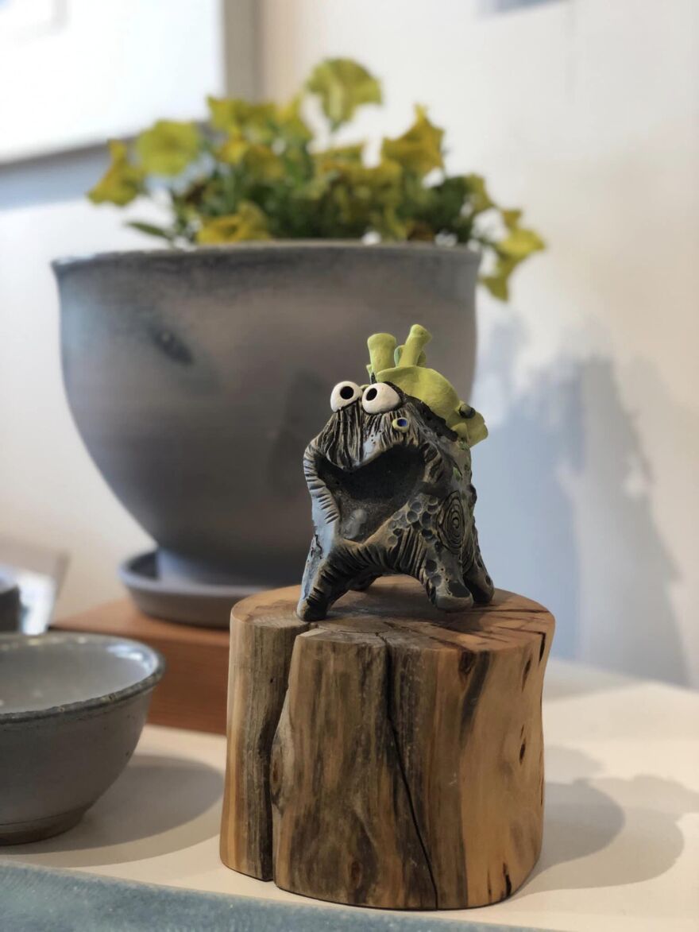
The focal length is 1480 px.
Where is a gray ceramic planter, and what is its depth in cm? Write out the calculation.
Pixel: (241, 380)
Opposite edges: (102, 469), (468, 249)
Size in pixels = √((468 - 102)² + (469 - 249)²) = 427 px
Actual size ≈ 23.5 cm
Distance from the camera = focal length × actual size / size in pixels = 1480 × 23.5 / 427 = 81.5 cm
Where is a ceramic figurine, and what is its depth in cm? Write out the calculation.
Pixel: (394, 484)
Opposite edges: (388, 573), (417, 324)
Size in pixels = √((417 - 388)² + (573 - 324)²) = 251 px
Actual size ≈ 11.0 cm
Distance from the camera = focal length × actual size / size in pixels = 1480 × 11.0 / 251 = 64.9 cm
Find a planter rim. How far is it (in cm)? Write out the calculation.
Pixel: (275, 247)
Opposite edges: (52, 262), (476, 251)
Size in pixels = √((476 - 52)² + (262 - 251)²) = 424 px
Actual size ≈ 22.9 cm
Distance from the camera = focal length × actual size / size in pixels = 1480 × 22.9 / 424 = 79.9 cm
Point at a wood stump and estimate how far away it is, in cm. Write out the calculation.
Pixel: (386, 748)
Opposite edges: (229, 756), (542, 742)
Size in pixels = √((542 - 229)² + (756 - 742)²) = 313 px
Actual size ≈ 13.2 cm
Distance from the camera = focal length × actual size / size in pixels = 1480 × 13.2 / 313 = 62.4 cm
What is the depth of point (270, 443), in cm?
80.9
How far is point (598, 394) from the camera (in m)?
0.995
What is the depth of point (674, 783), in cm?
73.9
